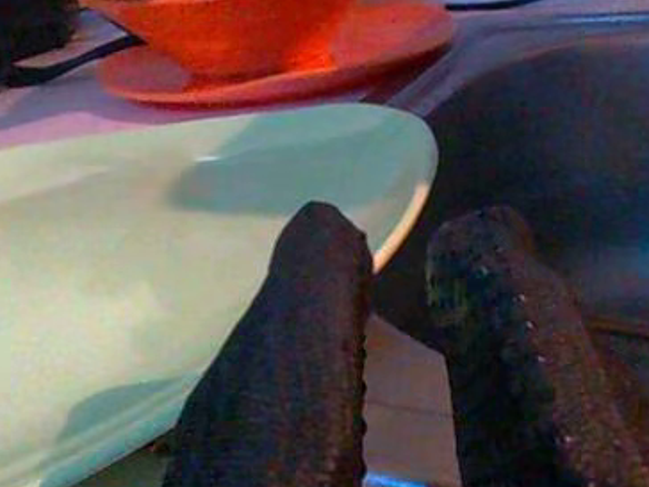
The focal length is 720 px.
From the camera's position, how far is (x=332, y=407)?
0.213 ft

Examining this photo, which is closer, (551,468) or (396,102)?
(551,468)

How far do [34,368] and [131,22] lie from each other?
281 mm

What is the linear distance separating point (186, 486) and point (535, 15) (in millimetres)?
485

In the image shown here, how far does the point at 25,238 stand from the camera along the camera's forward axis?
0.251 metres

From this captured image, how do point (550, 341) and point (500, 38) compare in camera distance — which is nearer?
point (550, 341)

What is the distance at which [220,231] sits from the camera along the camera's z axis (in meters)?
0.224

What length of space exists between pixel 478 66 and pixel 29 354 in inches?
12.65

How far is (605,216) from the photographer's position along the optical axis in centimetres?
47.5

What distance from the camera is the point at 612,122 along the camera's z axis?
45.1 centimetres

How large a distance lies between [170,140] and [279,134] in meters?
0.051

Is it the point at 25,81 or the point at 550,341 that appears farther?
the point at 25,81

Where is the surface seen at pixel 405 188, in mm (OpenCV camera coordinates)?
(22, -15, 196)

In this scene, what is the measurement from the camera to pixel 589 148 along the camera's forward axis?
0.458 meters

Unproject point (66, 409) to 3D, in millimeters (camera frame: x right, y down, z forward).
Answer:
(-54, 35, 156)

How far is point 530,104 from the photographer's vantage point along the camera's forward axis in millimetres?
440

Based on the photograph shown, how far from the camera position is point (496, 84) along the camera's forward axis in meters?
0.426

